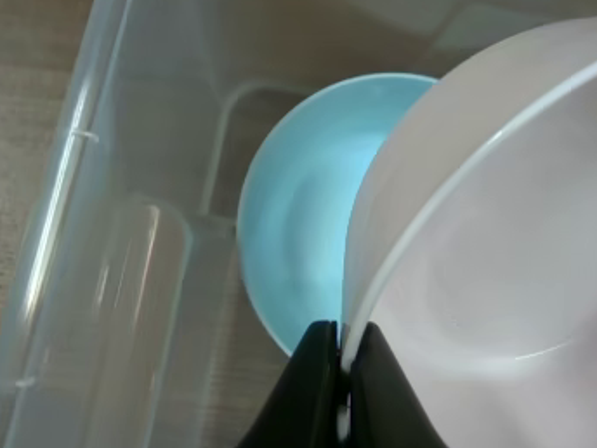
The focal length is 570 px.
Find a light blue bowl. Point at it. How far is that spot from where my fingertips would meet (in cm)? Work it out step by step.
Where the fingertips would meet: pixel (344, 348), depth ≈ 9.5 cm
Light blue bowl: pixel (320, 148), depth ≈ 22.7 cm
Forward = object depth − fingertip depth = 22.7 − 9.5 = 13.2 cm
Right of the fingertips ≈ -1.1 cm
Down from the fingertips ≈ -3.4 cm
Straight-line distance = √(forward² + right² + down²) = √(13.2² + (-1.1)² + (-3.4)²) = 13.7 cm
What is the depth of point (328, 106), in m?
0.209
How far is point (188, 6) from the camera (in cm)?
17.8
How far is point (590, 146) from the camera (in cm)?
12.4
